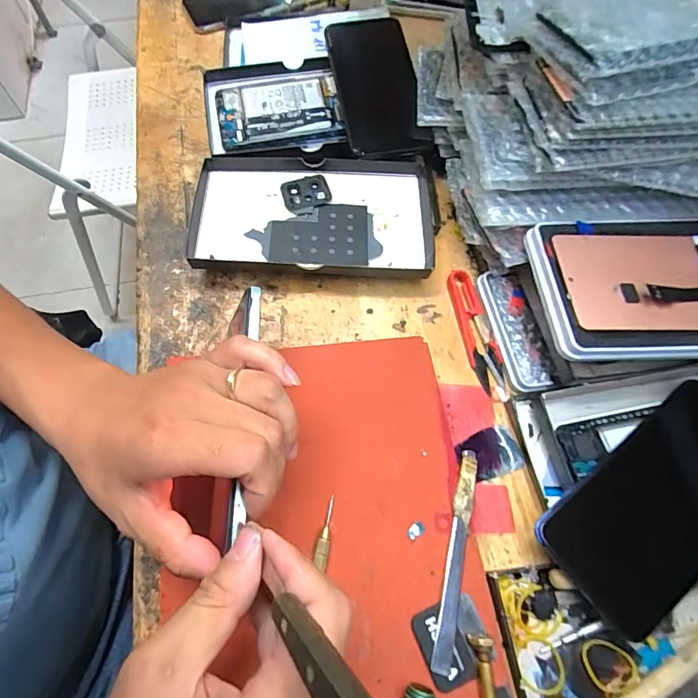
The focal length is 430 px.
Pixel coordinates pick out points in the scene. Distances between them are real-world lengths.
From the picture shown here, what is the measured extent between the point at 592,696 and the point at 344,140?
426 mm

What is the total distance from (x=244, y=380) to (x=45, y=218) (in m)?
1.351

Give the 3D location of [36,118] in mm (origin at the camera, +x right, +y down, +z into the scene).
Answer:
(-961, -707, 1173)

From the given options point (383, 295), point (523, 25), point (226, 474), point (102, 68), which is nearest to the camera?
point (226, 474)

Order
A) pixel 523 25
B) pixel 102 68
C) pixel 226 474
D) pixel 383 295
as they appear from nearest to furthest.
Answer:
1. pixel 226 474
2. pixel 523 25
3. pixel 383 295
4. pixel 102 68

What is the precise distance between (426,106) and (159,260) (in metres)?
0.270

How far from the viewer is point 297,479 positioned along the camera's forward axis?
306mm

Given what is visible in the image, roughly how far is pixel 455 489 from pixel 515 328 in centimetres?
12.9

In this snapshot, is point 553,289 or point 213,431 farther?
point 553,289

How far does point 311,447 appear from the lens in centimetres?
31.2

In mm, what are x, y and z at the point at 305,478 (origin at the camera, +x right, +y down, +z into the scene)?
(-32, 88, 306)

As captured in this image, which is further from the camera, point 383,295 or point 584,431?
point 383,295

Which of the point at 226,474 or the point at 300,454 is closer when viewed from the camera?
the point at 226,474

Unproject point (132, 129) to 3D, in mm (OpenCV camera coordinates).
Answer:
(-414, -417, 749)

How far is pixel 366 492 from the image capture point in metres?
0.307

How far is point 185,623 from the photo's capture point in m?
0.174

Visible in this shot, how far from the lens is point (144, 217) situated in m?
0.369

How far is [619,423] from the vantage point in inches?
12.44

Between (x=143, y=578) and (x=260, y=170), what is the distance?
0.327m

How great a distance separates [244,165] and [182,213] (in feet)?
0.236

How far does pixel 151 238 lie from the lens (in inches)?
14.31

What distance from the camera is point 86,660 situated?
361 millimetres

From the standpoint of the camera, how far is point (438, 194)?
16.10 inches
